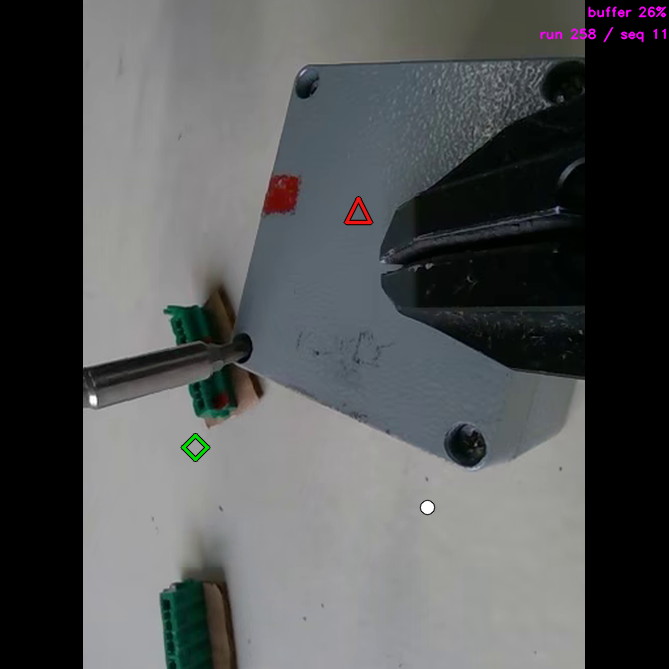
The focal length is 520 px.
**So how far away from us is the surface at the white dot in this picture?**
Along the camera's viewing axis, the surface at the white dot is 15.8 cm out.

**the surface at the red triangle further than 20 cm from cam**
No

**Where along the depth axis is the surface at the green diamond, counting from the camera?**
The camera is separated from the surface at the green diamond by 22.1 cm.

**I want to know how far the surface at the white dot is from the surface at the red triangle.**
Measured in 3D, the distance from the surface at the white dot to the surface at the red triangle is 9.5 cm.

